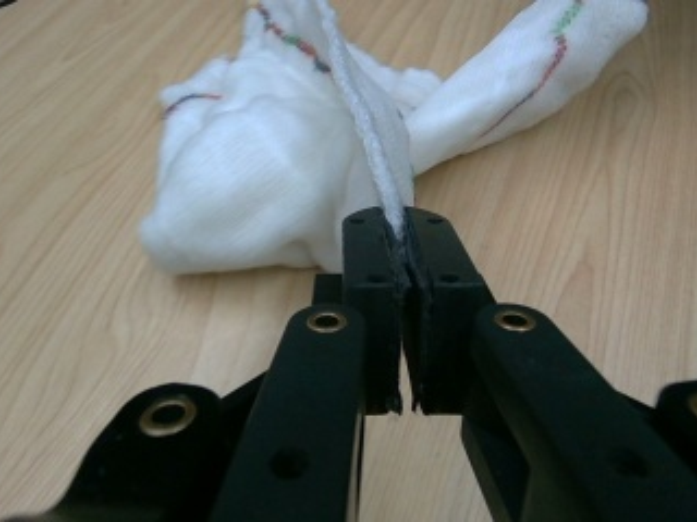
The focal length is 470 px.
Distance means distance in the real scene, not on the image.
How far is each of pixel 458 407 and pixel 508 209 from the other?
12.9cm

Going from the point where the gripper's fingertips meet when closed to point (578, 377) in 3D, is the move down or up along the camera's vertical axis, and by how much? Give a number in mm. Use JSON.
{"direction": "down", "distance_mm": 20}

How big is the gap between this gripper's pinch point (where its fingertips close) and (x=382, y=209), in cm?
1.9

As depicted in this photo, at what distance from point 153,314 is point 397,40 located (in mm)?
193

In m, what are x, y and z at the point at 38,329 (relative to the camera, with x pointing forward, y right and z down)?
(0.186, -0.121, 0.027)

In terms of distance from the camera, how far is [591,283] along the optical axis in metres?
0.177

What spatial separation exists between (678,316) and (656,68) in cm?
14.1

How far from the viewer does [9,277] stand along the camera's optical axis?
0.200 meters

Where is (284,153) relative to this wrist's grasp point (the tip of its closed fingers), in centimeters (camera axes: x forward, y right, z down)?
(5.9, -3.0, -3.3)

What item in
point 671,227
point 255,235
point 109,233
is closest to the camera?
point 255,235

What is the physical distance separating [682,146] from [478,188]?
9.6cm

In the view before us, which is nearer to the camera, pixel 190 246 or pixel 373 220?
pixel 373 220

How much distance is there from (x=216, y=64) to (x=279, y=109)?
0.087m

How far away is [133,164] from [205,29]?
4.23 inches

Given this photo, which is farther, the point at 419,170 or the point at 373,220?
the point at 419,170

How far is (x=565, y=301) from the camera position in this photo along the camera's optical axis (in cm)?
17.4

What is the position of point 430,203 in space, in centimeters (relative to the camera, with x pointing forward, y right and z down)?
(20.2, 3.5, -2.5)

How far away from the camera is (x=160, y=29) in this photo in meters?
0.285

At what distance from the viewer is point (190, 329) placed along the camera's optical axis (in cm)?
18.0

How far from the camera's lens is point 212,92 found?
0.215 meters

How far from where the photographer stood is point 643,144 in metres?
0.210

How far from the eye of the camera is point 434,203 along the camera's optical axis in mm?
202

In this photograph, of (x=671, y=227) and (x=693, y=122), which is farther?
(x=693, y=122)

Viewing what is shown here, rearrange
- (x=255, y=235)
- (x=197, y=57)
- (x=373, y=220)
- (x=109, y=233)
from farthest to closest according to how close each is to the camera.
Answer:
(x=197, y=57) → (x=109, y=233) → (x=255, y=235) → (x=373, y=220)

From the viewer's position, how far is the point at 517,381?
6.2cm

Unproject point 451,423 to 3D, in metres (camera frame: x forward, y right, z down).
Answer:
(0.155, 0.034, 0.054)

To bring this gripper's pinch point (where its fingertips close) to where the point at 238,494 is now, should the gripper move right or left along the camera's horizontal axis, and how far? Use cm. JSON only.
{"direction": "left", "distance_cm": 1.9}
